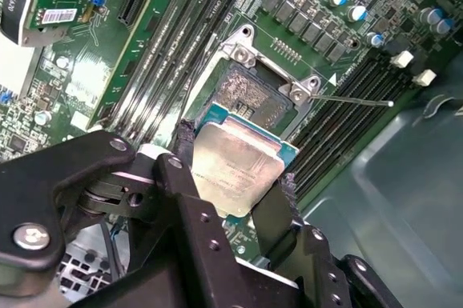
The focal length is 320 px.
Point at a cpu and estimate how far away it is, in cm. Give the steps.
Location: (239, 165)
Opposite edges: (193, 141), (270, 188)
Span in pixels = √((270 − 193)² + (188 − 141)²) = 90 px
True span ≈ 4.2 cm
Depth = focal length × true span ÷ span in pixels = 320 × 4.2 ÷ 90 = 14.9 cm
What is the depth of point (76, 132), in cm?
24.0
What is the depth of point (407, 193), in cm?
18.4
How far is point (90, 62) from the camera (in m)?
0.213
